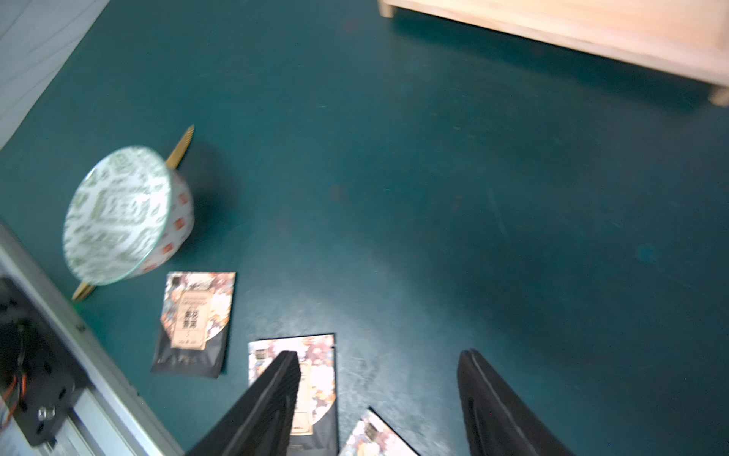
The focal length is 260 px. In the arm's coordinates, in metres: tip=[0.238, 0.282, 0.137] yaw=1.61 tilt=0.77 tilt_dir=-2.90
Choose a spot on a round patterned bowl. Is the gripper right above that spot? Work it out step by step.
Round patterned bowl: at (130, 219)
Going straight down, the gripper lands at: (402, 332)
Gap right in the picture ≈ -0.275 m
Gap up in the picture ≈ 0.097 m
Picture right, in the arm's axes = (cos(yaw), sin(yaw)) = (cos(1.61), sin(1.61)) = (-0.039, 0.999)
Picture up, in the arm's axes = (-sin(yaw), cos(yaw)) = (-0.999, -0.039)
Move = gap right × picture right + gap up × picture up = -0.275 × (-0.039, 0.999) + 0.097 × (-0.999, -0.039) = (-0.086, -0.279) m
Target = tip + move = (0.238, 0.282) + (-0.086, -0.279) = (0.152, 0.003) m
Distance to move = √((-0.086)² + (-0.279)²) = 0.292 m
Lined up (within 0.02 m)? 0.292 ≥ 0.02, so no
